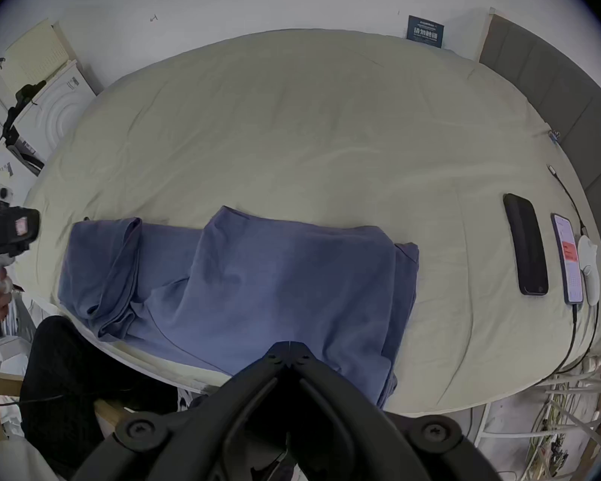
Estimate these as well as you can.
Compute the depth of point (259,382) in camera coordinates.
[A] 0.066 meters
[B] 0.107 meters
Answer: A
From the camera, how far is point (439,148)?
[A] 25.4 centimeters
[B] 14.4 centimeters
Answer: A
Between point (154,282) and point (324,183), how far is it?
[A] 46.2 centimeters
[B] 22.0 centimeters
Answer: B
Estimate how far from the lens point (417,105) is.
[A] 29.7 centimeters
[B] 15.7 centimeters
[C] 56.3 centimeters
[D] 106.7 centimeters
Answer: A
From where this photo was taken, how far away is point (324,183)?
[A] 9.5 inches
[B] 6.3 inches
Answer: A
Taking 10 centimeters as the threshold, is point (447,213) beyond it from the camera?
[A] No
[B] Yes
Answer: B
